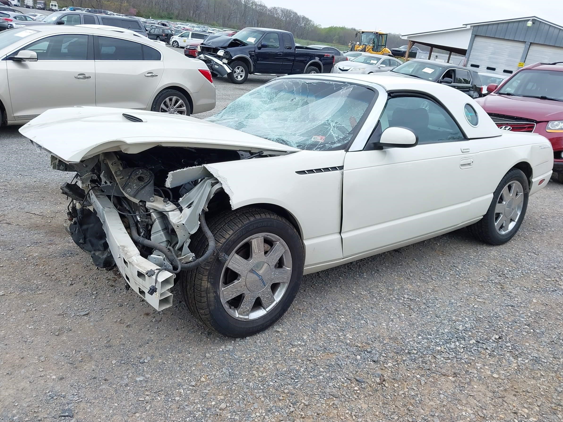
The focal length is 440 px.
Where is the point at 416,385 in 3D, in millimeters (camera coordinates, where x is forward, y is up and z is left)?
(2501, -993, -771)

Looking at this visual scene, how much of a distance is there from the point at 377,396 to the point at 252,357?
75 cm

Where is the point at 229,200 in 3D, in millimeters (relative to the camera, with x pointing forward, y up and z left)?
(2449, 58, 284)

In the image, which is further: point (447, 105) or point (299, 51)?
point (299, 51)

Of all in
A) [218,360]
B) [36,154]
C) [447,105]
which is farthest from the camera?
[36,154]

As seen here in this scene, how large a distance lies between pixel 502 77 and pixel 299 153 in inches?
680

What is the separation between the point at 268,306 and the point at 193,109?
6.12 m

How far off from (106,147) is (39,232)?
2111 millimetres

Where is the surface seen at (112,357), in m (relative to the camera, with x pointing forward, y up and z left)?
(2.54, -0.84, 0.97)

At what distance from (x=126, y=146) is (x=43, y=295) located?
1444mm

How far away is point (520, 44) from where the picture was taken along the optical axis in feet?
80.1

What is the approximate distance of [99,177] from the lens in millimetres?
3015

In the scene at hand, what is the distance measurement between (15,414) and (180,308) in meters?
1.15

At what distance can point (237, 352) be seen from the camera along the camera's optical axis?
2.66 meters

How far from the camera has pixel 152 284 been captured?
88.3 inches

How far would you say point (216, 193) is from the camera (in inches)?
105

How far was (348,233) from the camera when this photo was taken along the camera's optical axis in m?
3.06

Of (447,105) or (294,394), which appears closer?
(294,394)

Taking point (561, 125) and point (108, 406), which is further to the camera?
point (561, 125)

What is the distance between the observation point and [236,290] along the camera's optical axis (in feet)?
8.66

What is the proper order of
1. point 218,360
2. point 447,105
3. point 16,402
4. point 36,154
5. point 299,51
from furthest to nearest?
point 299,51 → point 36,154 → point 447,105 → point 218,360 → point 16,402

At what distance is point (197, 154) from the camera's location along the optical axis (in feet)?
10.5

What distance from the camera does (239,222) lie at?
253 cm
